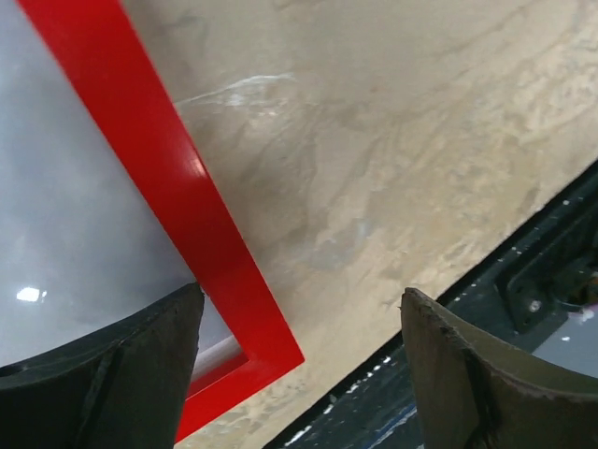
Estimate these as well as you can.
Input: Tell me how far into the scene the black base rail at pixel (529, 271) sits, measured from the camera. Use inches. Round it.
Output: Roughly 10 inches
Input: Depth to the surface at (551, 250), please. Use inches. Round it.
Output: Roughly 10 inches
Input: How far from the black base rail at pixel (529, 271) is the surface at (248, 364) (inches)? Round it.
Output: Roughly 8 inches
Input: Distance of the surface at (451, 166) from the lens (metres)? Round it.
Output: Roughly 0.19 metres
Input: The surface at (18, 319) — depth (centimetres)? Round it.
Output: Roughly 14 centimetres
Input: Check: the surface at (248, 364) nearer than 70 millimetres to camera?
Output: No
